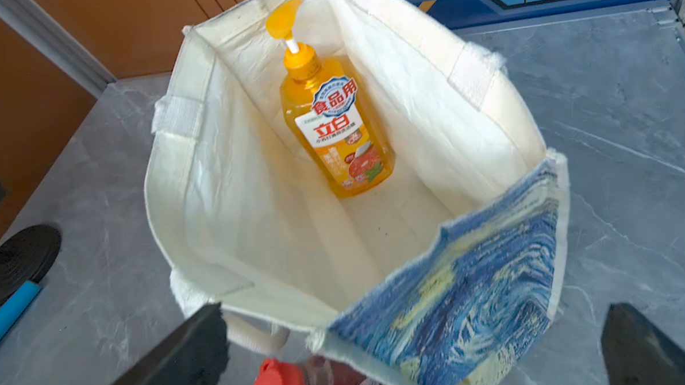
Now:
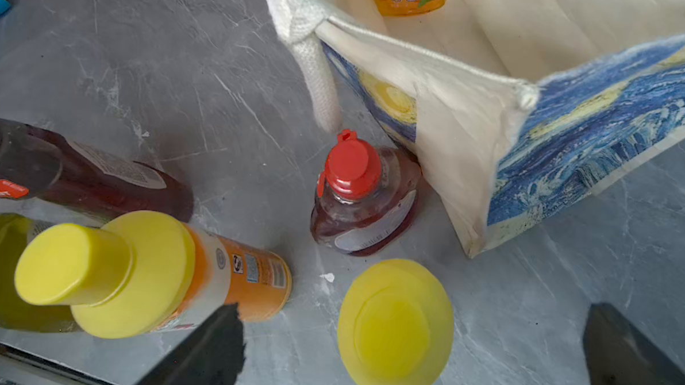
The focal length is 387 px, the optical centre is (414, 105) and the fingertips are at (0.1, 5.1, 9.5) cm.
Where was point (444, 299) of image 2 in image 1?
out of view
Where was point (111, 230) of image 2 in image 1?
out of view
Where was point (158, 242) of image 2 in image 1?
out of view
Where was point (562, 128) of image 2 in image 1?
[424, 311]
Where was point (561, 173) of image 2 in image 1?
[473, 330]
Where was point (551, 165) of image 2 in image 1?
[447, 333]
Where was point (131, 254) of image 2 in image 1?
out of view
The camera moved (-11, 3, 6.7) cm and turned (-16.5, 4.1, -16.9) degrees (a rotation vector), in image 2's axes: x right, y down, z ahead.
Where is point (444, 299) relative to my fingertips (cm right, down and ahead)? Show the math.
Same point in image 1: out of view, so can't triangulate
Depth ≈ 17.5 cm
Right of the camera ≈ 1.4 cm
Down from the camera ≈ 8.2 cm
Offset = (right, down, depth) - fingertips = (1.4, 8.2, 17.5) - (0.1, 5.1, 9.5) = (1.3, 3.1, 8.0) cm
Would the fingertips close on that exact spot? no
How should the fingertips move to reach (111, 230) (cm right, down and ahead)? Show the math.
Same point in image 1: out of view, so can't triangulate
Depth ≈ 18.0 cm
Right of the camera ≈ -14.1 cm
Down from the camera ≈ 5.4 cm
Offset = (right, down, depth) - fingertips = (-14.1, 5.4, 18.0) - (0.1, 5.1, 9.5) = (-14.2, 0.3, 8.5) cm
Would the fingertips close on that exact spot? no
